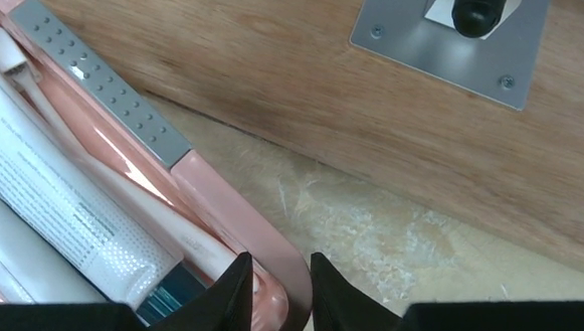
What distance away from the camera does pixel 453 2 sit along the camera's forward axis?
21.6 centimetres

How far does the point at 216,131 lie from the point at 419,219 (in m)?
0.116

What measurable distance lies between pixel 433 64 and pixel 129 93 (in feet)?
0.527

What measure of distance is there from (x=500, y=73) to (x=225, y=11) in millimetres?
153

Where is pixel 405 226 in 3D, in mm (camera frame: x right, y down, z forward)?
(59, 32, 228)

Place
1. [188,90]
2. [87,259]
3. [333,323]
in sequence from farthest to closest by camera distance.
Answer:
[188,90], [87,259], [333,323]

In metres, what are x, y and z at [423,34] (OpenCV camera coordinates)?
(0.072, -0.072, 0.236)

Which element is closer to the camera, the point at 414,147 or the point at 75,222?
the point at 75,222

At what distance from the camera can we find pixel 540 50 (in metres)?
0.244

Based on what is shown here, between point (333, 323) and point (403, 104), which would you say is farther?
point (403, 104)

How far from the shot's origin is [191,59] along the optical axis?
224 millimetres

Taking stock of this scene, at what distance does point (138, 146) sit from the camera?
0.491 ft

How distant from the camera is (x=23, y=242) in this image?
173mm

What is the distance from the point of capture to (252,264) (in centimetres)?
13.0

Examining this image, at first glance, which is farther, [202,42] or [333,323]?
[202,42]

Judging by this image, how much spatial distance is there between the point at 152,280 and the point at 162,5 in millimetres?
143

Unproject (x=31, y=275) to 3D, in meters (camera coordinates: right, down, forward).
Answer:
(-0.102, 0.043, 0.171)

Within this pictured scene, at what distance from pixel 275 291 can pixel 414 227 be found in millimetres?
112

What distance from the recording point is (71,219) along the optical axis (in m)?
0.174

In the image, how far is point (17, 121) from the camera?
7.10 inches

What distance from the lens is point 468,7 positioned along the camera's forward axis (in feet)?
0.643

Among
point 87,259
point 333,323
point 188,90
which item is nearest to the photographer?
point 333,323
